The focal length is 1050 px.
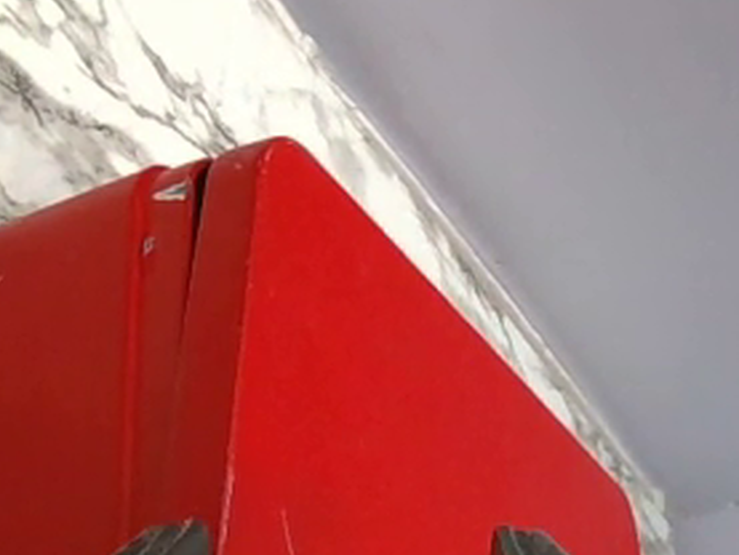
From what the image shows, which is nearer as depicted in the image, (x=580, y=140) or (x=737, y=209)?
(x=580, y=140)

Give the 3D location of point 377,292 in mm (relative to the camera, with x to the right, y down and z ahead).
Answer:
(2, 3, 220)

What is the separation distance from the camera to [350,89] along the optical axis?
1.469 feet

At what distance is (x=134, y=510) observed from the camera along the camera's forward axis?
16.2 cm

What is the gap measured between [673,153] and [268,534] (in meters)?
0.36

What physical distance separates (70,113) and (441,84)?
0.696ft

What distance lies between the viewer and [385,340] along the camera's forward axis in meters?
0.22

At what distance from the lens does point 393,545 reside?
20.2 cm

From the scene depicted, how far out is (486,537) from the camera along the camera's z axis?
0.813 ft

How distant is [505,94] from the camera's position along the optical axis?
0.46 meters

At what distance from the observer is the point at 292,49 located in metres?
0.40

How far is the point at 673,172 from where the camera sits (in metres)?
0.49

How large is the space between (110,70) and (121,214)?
0.11 m

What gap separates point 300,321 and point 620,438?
574mm

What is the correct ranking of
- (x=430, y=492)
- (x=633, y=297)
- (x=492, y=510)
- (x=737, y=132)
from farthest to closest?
(x=633, y=297) → (x=737, y=132) → (x=492, y=510) → (x=430, y=492)

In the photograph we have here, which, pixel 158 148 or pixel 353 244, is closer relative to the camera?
pixel 353 244

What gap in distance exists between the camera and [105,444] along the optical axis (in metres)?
0.17

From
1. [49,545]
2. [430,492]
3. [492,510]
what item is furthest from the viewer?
[492,510]

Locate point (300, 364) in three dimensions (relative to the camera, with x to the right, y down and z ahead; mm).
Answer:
(-12, 16, 184)

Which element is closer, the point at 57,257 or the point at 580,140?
the point at 57,257

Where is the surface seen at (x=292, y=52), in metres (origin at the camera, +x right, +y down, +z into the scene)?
(-0.028, -0.082, 0.402)

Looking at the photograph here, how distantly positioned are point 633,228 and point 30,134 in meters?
0.34

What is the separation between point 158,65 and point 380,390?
15.0 centimetres
